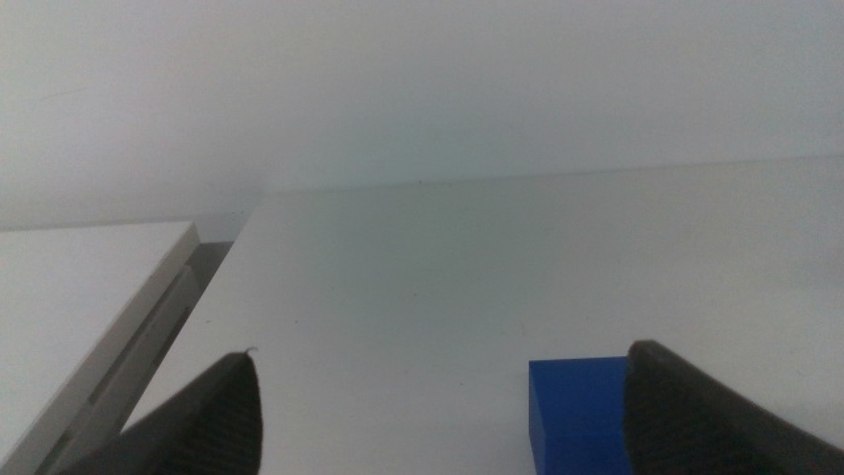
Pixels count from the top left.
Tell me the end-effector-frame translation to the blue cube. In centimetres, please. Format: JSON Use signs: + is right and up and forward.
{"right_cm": 6.8, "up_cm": -10.1, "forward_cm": 12.7}
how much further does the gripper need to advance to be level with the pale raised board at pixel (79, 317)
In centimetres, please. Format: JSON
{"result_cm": 31.1}
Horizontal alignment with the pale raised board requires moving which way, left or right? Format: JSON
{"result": "left"}
